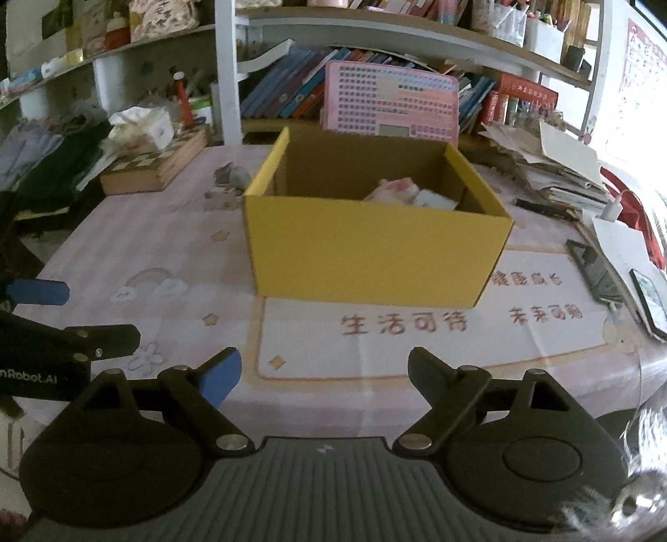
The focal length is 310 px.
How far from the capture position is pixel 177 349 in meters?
0.270

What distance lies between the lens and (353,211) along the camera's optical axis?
0.804 feet

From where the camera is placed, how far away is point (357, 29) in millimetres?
658

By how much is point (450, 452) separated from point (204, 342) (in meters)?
0.267

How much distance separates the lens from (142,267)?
35.1 centimetres

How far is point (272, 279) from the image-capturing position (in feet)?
1.000

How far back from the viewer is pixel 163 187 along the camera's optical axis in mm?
503

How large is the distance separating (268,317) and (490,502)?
28.1 cm

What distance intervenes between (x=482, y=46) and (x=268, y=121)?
1.973 ft

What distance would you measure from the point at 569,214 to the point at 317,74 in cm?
65.2

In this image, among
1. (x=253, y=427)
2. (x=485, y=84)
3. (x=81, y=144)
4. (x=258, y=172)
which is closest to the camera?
(x=253, y=427)

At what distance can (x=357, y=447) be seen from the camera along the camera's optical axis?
55 mm

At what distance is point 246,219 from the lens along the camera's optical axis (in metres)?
0.258

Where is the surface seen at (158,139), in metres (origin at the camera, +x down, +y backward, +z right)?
(-0.276, -0.516, -0.329)

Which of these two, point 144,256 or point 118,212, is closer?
point 144,256

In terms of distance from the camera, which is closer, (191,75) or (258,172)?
(258,172)

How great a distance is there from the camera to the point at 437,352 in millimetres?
280

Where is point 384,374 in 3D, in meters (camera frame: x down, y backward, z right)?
(0.085, -0.263, 0.054)

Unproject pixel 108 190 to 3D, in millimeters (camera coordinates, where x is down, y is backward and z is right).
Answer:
(-173, -490, -424)

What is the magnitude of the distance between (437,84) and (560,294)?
0.544 metres

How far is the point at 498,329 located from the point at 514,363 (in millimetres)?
46

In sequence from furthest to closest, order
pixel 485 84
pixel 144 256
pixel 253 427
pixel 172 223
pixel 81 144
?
pixel 485 84 > pixel 81 144 > pixel 172 223 > pixel 144 256 > pixel 253 427

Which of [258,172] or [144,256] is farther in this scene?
[144,256]
